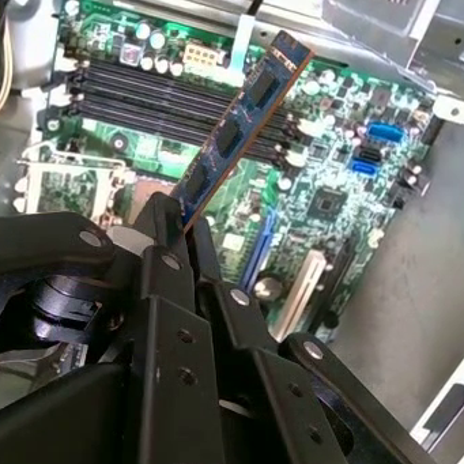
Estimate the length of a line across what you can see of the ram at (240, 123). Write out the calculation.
Real size: about 5.3 cm
Edges: (182, 206), (298, 41)
Size in the image = sqrt((298 - 182)^2 + (206 - 41)^2) = 202 px
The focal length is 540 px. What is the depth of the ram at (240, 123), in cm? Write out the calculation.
Depth = focal length * real size / size in the image = 540 * 5.3 / 202 = 14.2 cm
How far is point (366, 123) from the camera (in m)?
0.335
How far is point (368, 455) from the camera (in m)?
0.096
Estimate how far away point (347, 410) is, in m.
0.101
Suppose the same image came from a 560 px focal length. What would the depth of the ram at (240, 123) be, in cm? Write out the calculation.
Depth = focal length * real size / size in the image = 560 * 5.3 / 202 = 14.7 cm
